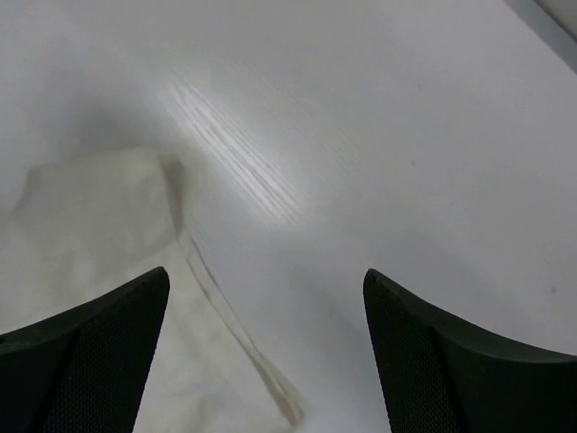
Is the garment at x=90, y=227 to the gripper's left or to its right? left
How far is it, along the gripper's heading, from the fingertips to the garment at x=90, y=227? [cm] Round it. ~16 centimeters
